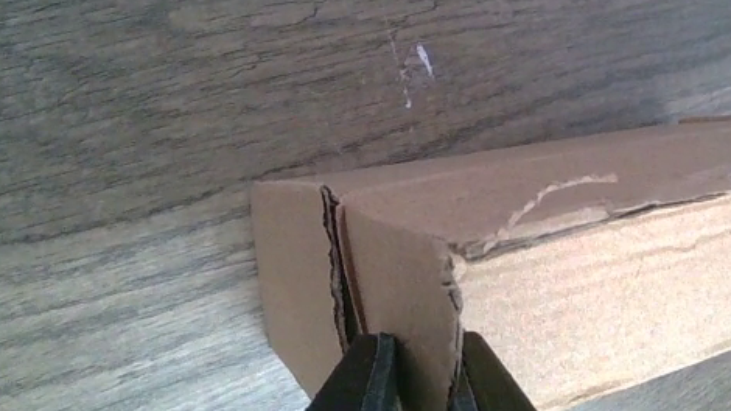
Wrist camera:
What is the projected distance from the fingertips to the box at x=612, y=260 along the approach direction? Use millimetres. about 28 millimetres
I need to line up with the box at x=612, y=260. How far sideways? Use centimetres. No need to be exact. right by 4 centimetres
